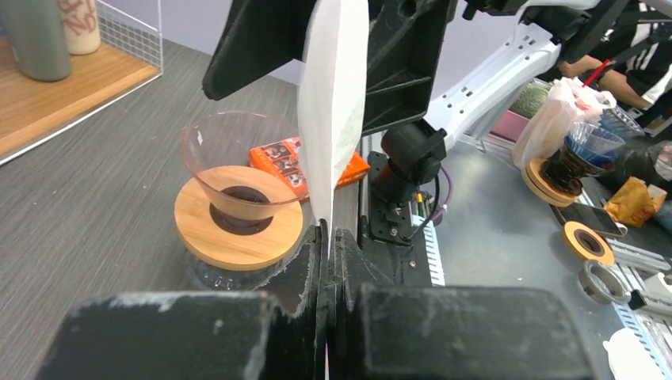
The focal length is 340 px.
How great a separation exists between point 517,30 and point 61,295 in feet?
2.02

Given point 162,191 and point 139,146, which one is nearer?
point 162,191

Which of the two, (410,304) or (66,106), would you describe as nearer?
(410,304)

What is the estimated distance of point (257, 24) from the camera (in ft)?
0.71

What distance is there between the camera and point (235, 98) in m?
0.62

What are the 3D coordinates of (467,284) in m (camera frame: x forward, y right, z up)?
(0.507, 0.195, -0.140)

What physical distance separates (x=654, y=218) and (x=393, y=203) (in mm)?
3204

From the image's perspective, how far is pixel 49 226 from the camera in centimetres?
36.3

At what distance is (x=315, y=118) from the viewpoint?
4.57 inches

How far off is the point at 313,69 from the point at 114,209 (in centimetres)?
39.0

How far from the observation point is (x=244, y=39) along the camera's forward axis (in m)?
0.21

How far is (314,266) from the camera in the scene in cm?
9.6

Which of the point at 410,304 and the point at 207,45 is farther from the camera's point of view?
the point at 207,45

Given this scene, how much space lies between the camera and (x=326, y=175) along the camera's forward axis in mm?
118

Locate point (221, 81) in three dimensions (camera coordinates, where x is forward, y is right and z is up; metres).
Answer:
(0.213, -0.072, 0.068)

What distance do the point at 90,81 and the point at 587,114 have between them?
88.7 centimetres

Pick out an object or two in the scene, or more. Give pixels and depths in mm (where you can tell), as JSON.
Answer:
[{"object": "dripper", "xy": [238, 198]}, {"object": "coffee filter", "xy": [333, 119], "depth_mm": 110}]

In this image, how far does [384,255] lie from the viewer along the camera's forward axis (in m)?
0.49
